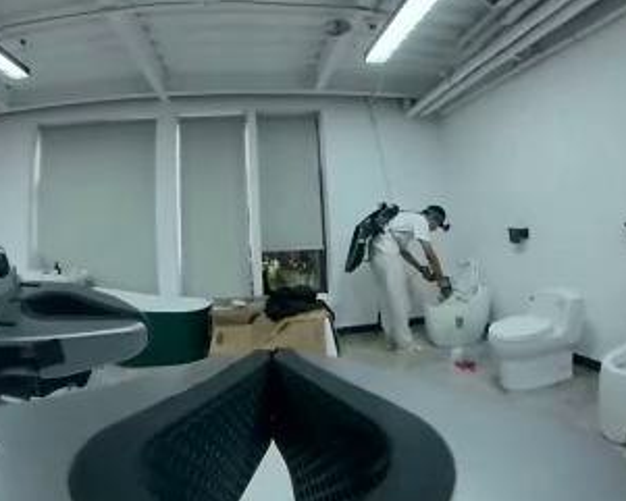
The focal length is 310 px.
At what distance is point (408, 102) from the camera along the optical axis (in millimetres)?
3452

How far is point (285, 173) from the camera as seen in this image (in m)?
3.386

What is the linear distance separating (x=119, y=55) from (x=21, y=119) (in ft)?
5.678

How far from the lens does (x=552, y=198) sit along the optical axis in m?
2.250

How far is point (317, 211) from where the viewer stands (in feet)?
11.416

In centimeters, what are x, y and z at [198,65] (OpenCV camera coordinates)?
(-111.6, -179.5, 259.7)

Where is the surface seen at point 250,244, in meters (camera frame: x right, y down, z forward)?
(-0.668, -0.058, 3.332)

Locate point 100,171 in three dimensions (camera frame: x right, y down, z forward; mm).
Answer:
(-2339, -807, 2931)

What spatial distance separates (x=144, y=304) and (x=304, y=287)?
1585 mm

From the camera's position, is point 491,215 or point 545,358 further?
point 491,215

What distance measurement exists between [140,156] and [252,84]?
147.1 centimetres

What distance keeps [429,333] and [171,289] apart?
2627 millimetres

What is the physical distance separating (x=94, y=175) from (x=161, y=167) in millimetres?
800

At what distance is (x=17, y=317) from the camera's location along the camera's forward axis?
148mm

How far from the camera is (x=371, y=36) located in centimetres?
232.1

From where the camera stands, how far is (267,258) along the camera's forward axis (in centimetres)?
343.6

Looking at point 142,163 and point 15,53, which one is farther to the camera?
point 142,163

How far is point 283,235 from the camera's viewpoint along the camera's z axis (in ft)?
11.286

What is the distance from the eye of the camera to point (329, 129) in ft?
10.916

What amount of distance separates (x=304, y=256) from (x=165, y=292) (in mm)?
1554
